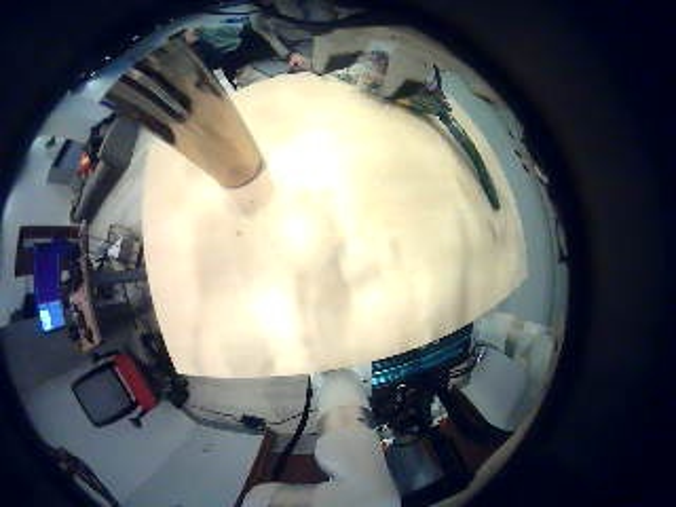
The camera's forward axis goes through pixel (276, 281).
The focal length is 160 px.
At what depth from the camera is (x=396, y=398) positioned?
293 millimetres

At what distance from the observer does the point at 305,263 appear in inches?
10.42

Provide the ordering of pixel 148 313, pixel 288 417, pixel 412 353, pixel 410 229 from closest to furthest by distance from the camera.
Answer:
pixel 410 229 < pixel 412 353 < pixel 288 417 < pixel 148 313

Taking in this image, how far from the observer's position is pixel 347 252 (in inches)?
9.78

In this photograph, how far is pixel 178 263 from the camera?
1.054 feet

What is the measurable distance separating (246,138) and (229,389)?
5.389 ft

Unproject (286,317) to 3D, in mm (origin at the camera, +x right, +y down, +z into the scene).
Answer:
(13, 66, 280)

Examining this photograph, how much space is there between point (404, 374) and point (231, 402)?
1.537 meters

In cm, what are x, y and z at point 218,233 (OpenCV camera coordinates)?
(-11.9, -9.5, 29.4)

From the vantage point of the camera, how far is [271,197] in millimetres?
267

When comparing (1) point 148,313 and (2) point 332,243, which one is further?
(1) point 148,313

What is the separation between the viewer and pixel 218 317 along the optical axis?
1.017 feet

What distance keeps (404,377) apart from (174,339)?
0.593 metres

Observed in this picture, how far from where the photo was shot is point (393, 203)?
0.728ft

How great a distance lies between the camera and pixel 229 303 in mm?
301

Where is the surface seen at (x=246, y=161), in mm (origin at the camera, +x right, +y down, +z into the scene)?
(-53, -194, 214)

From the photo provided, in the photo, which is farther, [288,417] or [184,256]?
[288,417]

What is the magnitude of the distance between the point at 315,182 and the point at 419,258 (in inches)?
9.04

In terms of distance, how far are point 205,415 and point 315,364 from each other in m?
1.939

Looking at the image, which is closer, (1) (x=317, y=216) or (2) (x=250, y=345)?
(1) (x=317, y=216)

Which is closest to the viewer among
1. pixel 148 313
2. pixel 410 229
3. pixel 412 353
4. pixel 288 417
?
pixel 410 229

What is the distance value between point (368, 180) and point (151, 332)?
1.971 meters

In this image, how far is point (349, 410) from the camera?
0.187m
